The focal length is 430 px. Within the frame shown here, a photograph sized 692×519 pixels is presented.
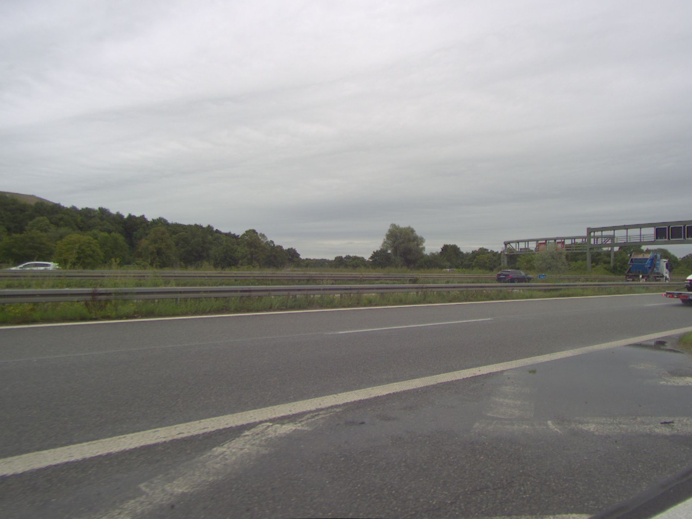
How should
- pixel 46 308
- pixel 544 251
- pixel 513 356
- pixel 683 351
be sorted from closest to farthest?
pixel 513 356
pixel 683 351
pixel 46 308
pixel 544 251

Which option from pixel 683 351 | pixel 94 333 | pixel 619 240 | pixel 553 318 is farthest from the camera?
pixel 619 240

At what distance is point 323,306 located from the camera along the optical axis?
1380 centimetres

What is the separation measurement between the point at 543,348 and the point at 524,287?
1727 cm

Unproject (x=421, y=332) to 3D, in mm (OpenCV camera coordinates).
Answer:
(1647, 1536, 9317)

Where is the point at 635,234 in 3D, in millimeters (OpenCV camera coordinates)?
(43742, -3592, 65068)

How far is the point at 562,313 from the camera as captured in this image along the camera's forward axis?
13741 mm

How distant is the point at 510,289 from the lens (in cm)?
2168

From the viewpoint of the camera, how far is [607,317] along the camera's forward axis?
519 inches

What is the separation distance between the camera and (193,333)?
8351mm

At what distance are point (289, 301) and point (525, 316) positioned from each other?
7308mm

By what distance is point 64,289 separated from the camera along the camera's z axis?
10522mm

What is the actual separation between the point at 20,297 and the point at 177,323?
410cm

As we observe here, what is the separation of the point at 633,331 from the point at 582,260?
230 ft

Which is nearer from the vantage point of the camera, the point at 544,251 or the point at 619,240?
the point at 544,251

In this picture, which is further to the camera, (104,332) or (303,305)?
(303,305)

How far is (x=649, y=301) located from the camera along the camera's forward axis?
19.9 metres

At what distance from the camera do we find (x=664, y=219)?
62897 millimetres

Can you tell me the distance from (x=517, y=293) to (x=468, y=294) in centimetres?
397

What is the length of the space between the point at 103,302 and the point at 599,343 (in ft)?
39.2

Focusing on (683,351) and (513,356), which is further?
(683,351)

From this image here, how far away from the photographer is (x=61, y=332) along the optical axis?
8130 mm

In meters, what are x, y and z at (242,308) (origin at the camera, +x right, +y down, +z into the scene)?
(-3.11, 1.41, 12.79)
